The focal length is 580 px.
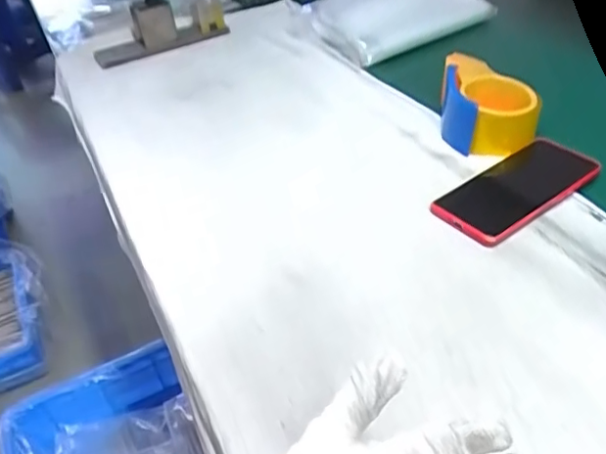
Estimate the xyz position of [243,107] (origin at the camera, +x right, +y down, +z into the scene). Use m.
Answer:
(-0.095, -0.190, 0.914)

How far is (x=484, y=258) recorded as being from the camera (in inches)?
19.61

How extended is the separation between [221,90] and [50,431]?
0.625 metres

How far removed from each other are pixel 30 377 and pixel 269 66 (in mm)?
879

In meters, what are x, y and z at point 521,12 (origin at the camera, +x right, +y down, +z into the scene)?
(0.321, -0.316, 0.847)

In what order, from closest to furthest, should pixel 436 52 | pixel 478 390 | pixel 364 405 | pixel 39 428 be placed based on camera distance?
pixel 364 405 → pixel 478 390 → pixel 436 52 → pixel 39 428

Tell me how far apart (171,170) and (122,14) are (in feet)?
0.910

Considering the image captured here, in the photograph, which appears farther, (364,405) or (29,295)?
(29,295)

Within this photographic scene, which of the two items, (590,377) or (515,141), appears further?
(515,141)

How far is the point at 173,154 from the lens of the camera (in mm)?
1010

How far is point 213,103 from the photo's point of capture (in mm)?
873

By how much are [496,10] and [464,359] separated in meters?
0.621

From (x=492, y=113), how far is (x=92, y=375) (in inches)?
29.26

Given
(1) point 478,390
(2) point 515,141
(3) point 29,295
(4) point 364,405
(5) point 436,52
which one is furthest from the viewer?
(3) point 29,295

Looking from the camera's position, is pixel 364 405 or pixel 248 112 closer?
pixel 364 405

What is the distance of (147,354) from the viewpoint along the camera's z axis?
3.190 feet

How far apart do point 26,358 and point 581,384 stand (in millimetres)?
1190

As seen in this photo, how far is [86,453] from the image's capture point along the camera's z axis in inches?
37.81

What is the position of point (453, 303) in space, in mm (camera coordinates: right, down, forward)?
(120, 61, 457)

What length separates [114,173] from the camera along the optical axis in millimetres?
1030

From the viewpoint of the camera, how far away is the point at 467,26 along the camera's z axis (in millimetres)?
838

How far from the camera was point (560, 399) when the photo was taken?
394 millimetres

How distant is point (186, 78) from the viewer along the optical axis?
0.773m
